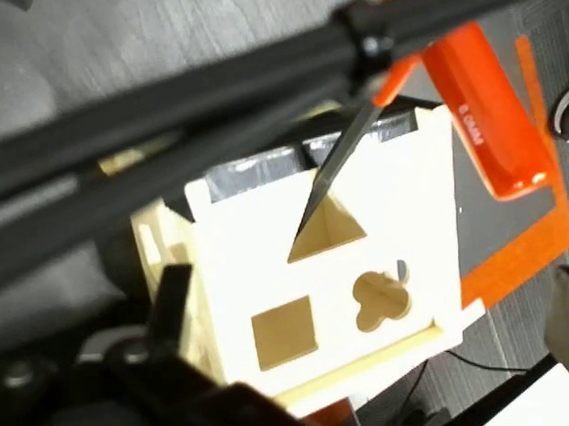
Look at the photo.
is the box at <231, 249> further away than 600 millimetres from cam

No.

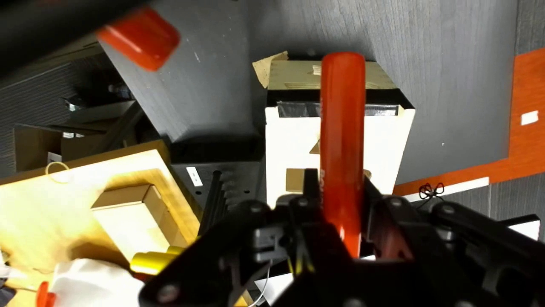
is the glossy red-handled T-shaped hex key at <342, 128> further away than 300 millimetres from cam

No.

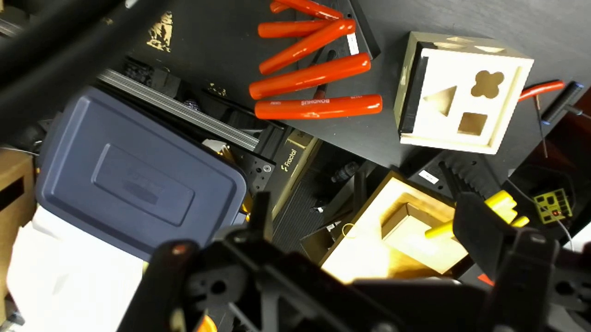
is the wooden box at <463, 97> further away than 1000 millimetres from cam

No.

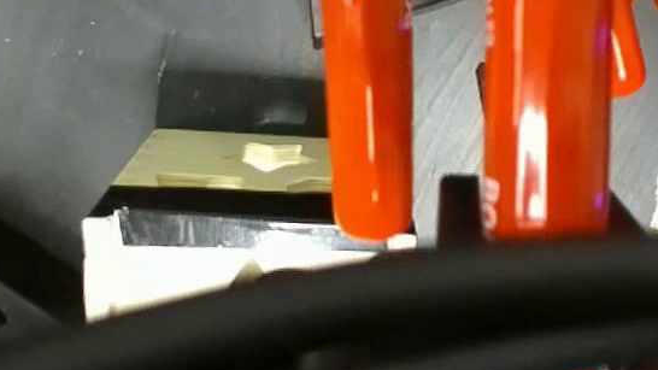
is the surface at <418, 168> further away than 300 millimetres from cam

Yes.

